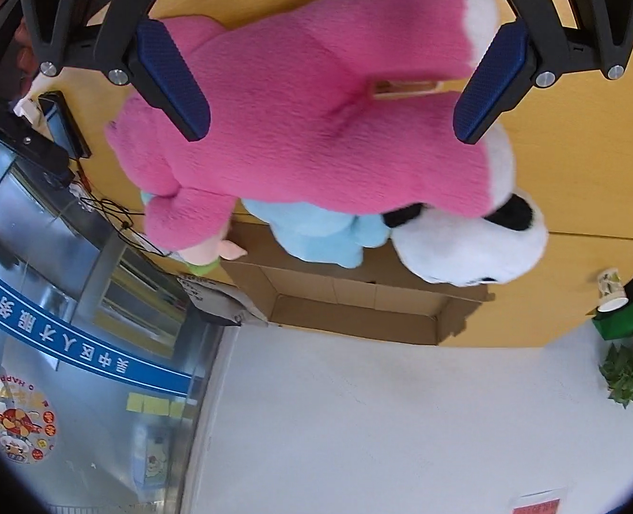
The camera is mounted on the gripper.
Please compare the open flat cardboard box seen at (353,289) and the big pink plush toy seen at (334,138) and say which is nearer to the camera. the big pink plush toy
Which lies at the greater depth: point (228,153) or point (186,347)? point (186,347)
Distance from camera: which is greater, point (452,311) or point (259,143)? point (452,311)
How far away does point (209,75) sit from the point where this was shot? 6.4 inches
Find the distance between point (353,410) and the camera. 37.6 inches
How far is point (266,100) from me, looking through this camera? 6.2 inches
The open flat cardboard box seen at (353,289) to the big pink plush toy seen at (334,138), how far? 20.5 inches
